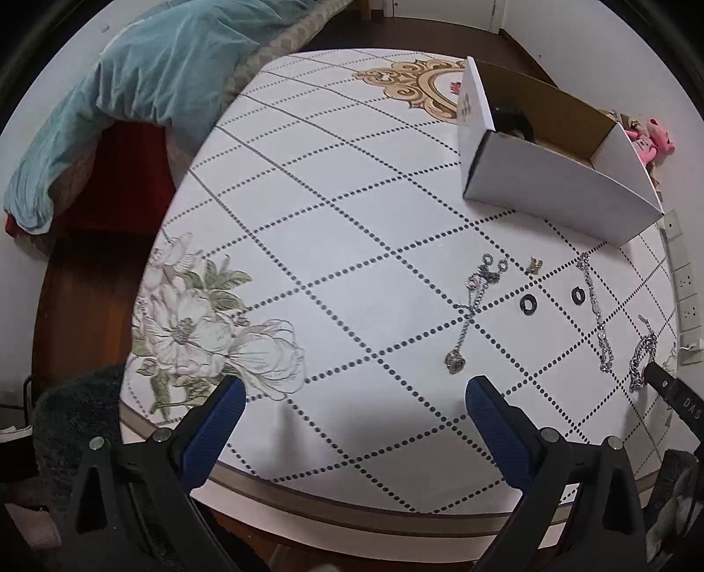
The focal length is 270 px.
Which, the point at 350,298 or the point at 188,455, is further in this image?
the point at 350,298

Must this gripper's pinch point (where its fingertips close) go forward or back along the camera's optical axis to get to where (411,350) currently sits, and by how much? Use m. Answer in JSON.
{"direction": "forward", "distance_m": 0.026}

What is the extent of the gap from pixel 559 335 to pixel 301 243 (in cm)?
19.5

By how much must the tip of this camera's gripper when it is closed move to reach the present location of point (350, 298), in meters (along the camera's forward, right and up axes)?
(0.038, -0.002, 0.035)

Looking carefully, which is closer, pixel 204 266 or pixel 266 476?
pixel 266 476

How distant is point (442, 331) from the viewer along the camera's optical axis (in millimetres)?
158

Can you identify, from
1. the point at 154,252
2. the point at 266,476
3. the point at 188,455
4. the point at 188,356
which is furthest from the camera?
the point at 154,252

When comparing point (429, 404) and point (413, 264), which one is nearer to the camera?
point (429, 404)

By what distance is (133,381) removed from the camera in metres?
0.163

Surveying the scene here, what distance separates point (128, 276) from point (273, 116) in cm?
89.1

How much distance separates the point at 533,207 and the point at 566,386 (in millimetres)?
135

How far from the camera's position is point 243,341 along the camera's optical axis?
6.54 inches

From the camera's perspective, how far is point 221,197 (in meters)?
0.201

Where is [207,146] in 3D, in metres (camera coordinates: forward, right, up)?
(0.225, -0.158, 0.164)

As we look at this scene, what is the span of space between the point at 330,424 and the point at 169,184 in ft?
1.338

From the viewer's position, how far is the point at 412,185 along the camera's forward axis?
0.617 feet

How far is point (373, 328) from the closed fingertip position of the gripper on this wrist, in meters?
0.038

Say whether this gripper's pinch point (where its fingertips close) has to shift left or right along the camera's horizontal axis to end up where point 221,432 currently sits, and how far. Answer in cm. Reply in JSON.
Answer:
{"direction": "left", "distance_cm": 4.9}

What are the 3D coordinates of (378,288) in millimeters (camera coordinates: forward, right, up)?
(168, 15, 7)

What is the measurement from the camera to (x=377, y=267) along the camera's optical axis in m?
0.172

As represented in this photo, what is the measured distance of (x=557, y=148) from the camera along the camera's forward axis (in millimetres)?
190

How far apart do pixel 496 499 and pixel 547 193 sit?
213 mm

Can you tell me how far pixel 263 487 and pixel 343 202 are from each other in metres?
0.207

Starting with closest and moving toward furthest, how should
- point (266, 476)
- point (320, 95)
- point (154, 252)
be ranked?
point (266, 476), point (154, 252), point (320, 95)

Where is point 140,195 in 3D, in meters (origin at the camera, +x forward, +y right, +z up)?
(0.354, -0.394, 0.192)

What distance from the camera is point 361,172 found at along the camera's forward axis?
0.195 meters

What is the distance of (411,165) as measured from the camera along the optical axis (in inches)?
7.62
